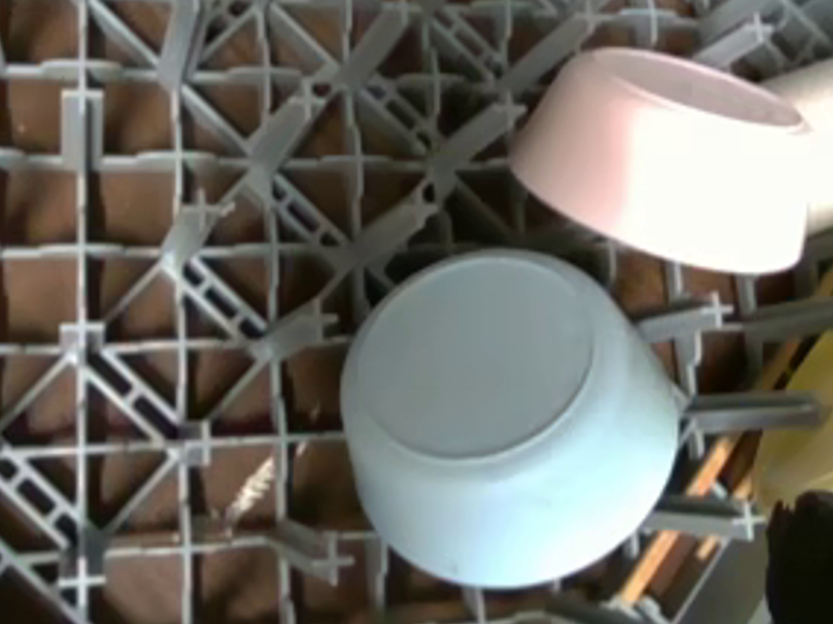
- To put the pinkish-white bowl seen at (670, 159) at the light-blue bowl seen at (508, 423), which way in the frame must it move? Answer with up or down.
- down
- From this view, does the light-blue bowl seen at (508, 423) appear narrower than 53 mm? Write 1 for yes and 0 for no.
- 0
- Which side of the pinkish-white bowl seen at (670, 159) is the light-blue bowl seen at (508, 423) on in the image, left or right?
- left
